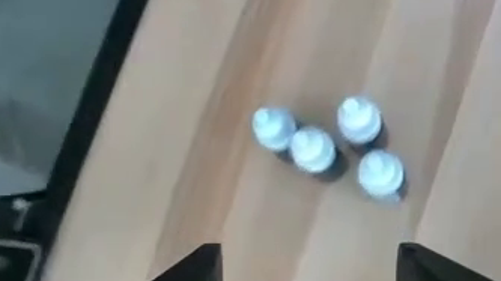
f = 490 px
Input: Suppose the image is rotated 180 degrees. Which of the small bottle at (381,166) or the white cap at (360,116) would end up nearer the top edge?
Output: The small bottle
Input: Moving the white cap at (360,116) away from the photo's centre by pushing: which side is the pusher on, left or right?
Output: Left
